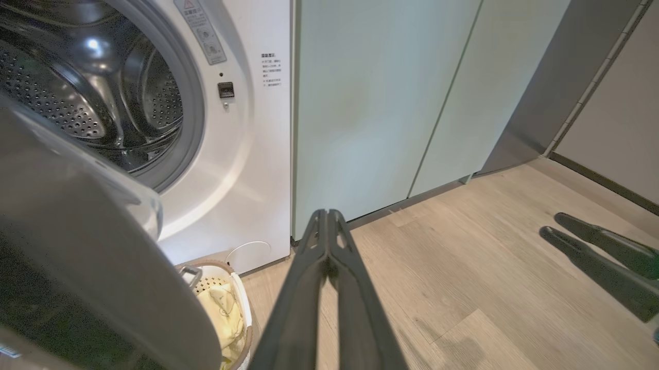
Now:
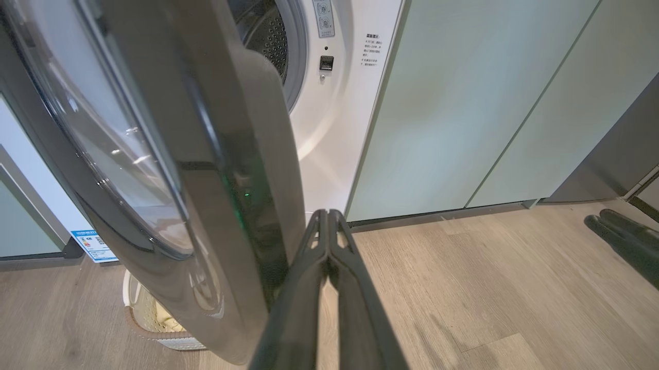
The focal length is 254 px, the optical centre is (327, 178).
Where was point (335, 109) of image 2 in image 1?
[249, 135]
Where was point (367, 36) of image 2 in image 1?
[263, 56]
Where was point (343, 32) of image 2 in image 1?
[235, 54]
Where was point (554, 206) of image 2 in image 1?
[487, 176]
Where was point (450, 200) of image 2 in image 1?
[393, 194]
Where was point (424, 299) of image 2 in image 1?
[386, 299]
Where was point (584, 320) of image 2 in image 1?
[531, 279]
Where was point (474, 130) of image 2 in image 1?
[398, 127]
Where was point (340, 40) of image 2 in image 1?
[234, 63]
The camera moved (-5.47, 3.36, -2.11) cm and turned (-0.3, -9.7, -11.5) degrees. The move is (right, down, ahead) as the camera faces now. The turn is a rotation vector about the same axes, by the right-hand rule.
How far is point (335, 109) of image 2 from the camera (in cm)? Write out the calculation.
In image 1: (249, 135)
Lens distortion: small
With the camera's turn undone = (249, 135) rotated by (0.3, 9.7, 11.5) degrees = (304, 125)
Shift in x = 304 − 335 = -31 px
Pixels from centre = 304 − 327 = -23 px
Depth = (focal length × move right − pixels from centre × move ahead) / shift = (254 × (-5.47) − (-23) × (-2.11)) / (-31) = (-1389.38 − 48.53) / (-31) = -1437.91 / (-31) = 46.4 cm
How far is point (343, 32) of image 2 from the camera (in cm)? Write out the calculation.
In image 1: (235, 54)
Lens distortion: small
With the camera's turn undone = (235, 54) rotated by (0.3, 9.7, 11.5) degrees = (306, 46)
Shift in x = 306 − 343 = -37 px
Pixels from centre = 306 − 327 = -21 px
Depth = (focal length × move right − pixels from centre × move ahead) / shift = (254 × (-5.47) − (-21) × (-2.11)) / (-37) = (-1389.38 − 44.31) / (-37) = -1433.69 / (-37) = 38.7 cm
